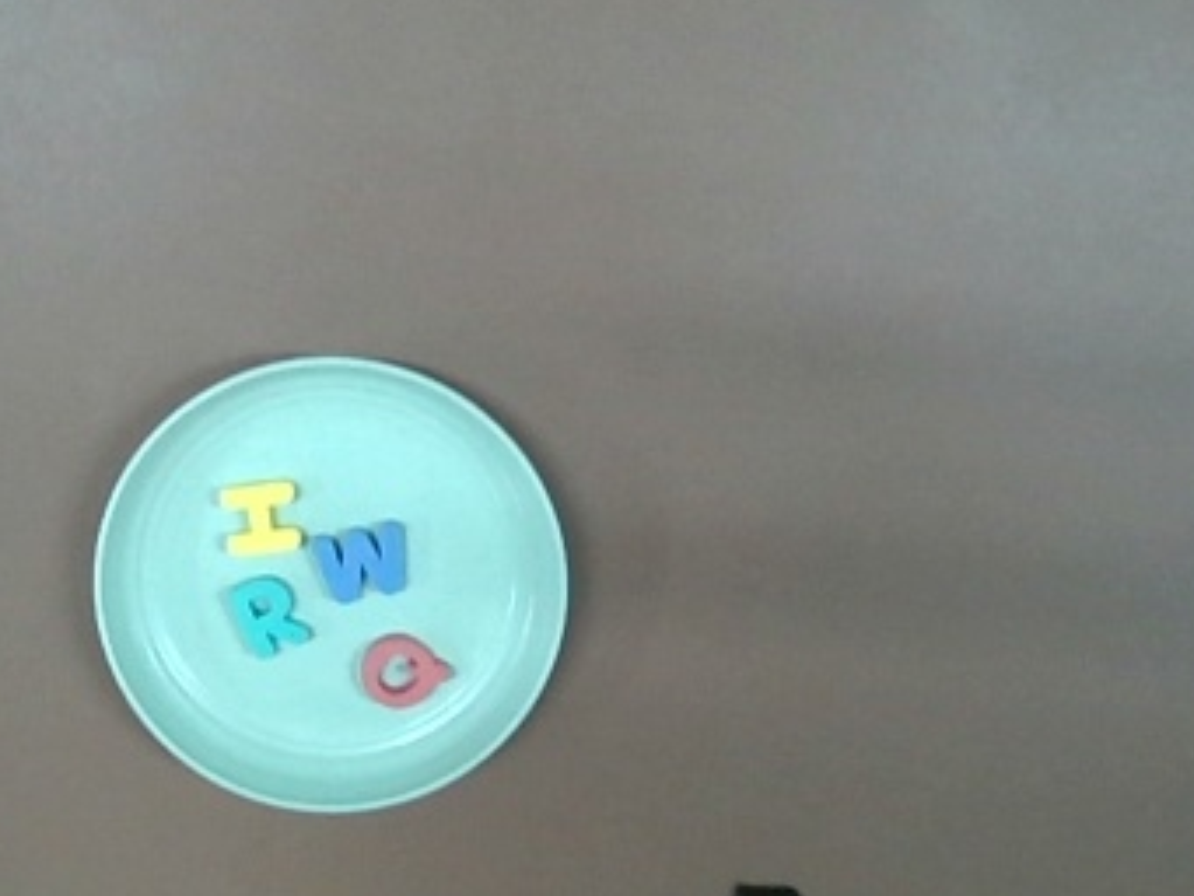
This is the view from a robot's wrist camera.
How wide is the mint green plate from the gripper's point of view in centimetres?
19.7 centimetres.

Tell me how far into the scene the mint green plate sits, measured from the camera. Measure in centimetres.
59.6 centimetres.

